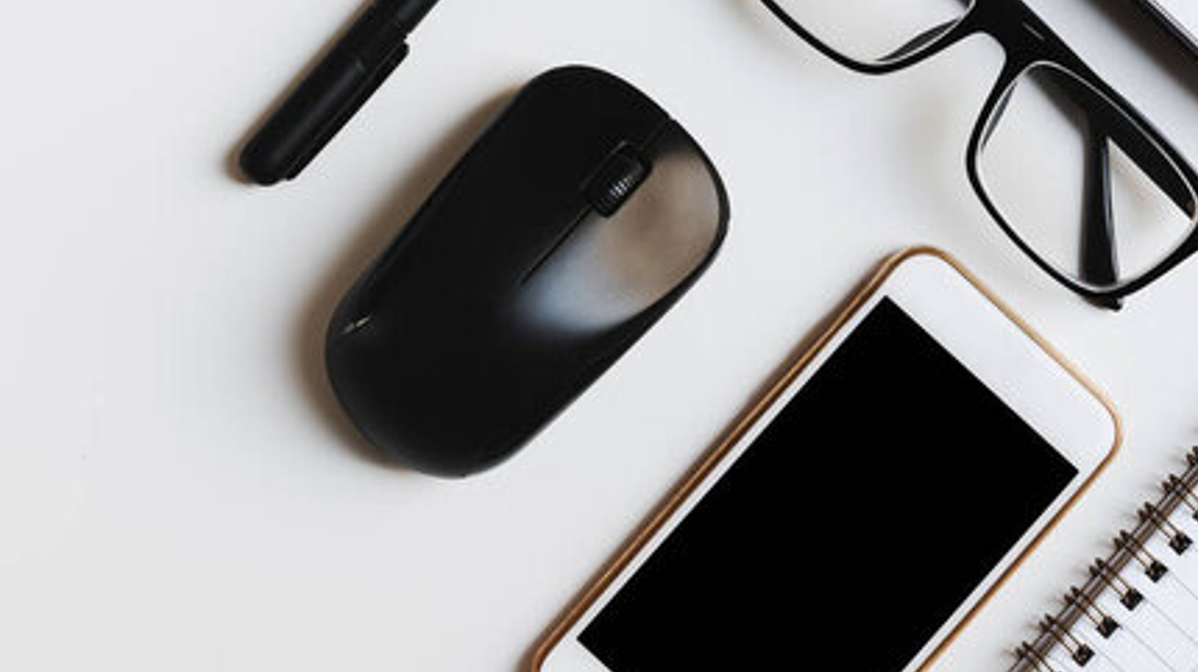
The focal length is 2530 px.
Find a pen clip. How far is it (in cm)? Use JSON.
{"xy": [316, 112], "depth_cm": 56.9}
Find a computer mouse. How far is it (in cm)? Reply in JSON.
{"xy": [525, 274], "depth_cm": 56.6}
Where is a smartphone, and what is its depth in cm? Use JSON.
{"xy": [820, 553], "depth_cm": 59.2}
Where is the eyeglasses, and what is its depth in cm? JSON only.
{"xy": [934, 4], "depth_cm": 60.0}
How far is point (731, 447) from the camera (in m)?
0.590
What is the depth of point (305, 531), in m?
0.585
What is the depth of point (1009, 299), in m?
0.604
